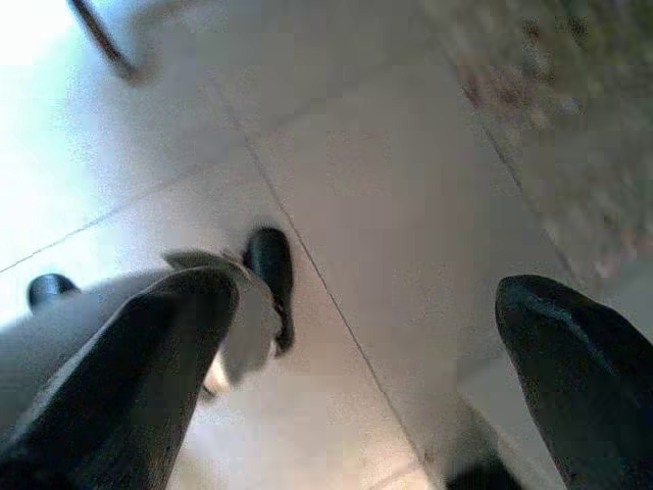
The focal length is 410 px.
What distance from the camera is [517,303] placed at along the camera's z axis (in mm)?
88

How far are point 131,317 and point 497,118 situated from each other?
0.71 metres

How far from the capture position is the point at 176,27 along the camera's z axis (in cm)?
60.3

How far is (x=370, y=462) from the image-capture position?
668 mm

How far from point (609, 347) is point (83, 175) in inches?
27.17

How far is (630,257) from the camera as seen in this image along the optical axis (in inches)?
25.81

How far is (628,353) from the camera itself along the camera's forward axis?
0.06 metres

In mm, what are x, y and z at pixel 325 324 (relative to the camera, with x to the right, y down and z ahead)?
(4, 129, 648)

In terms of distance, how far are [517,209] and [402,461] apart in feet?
1.51

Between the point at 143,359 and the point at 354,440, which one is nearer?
the point at 143,359

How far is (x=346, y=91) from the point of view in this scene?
0.63 m

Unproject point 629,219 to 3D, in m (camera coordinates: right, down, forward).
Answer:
(0.525, -0.039, 0.698)

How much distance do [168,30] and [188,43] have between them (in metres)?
0.03

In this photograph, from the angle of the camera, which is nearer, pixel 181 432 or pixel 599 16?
pixel 181 432

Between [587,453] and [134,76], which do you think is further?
[134,76]

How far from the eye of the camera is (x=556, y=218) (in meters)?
0.69

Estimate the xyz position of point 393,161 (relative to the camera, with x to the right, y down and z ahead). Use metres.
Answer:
(0.110, -0.127, 0.646)

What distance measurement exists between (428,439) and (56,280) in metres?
0.64

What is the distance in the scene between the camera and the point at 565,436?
0.08 m

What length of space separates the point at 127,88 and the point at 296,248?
0.35 meters

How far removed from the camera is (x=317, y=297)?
64.5 cm
